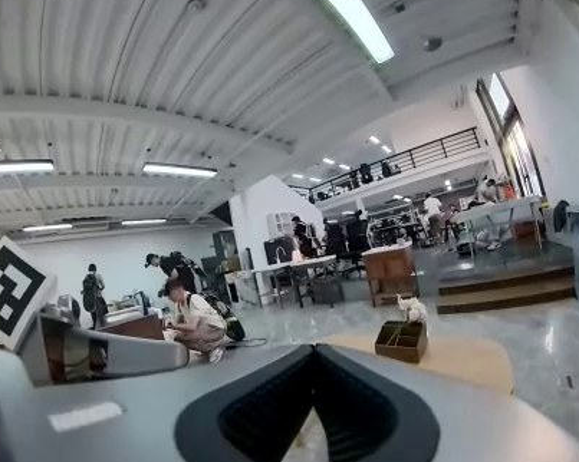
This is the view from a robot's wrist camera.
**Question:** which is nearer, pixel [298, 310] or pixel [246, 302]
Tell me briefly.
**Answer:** Pixel [298, 310] is nearer.

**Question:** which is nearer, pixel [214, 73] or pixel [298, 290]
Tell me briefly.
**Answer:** Pixel [214, 73] is nearer.

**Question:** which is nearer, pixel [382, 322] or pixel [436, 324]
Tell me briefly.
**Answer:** Pixel [436, 324] is nearer.

